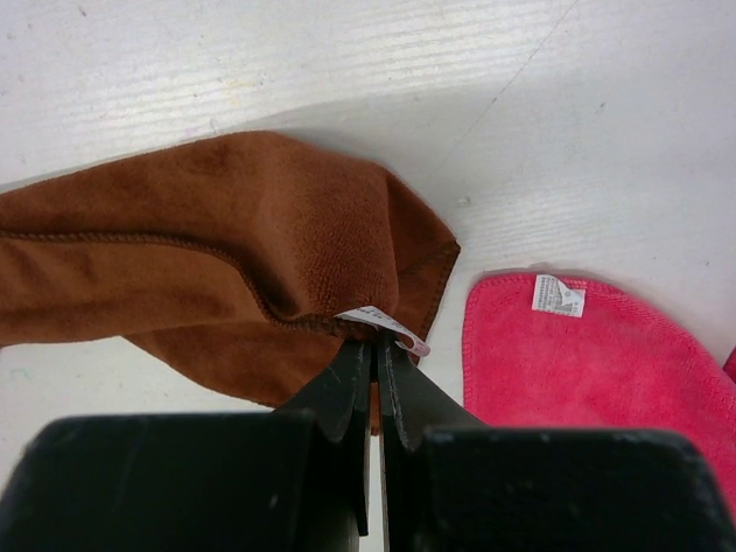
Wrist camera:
1. In this picture, how far from the camera is the point at (239, 210)? Round it.
23 centimeters
2. Which one is farther, camera-wise: the point at (95, 257) or the point at (722, 189)?
the point at (95, 257)
3. what is distance of the point at (598, 149) to the camera
Round it.
21 centimeters
4. Please estimate how far the point at (722, 189) lies from the point at (239, 210). Round it.
23 centimeters
5. Answer this for the image: the point at (69, 47) closer to the camera than the point at (398, 332)? True or false?
false
6. Let me know the depth of the point at (693, 155). Round it.
21 centimeters
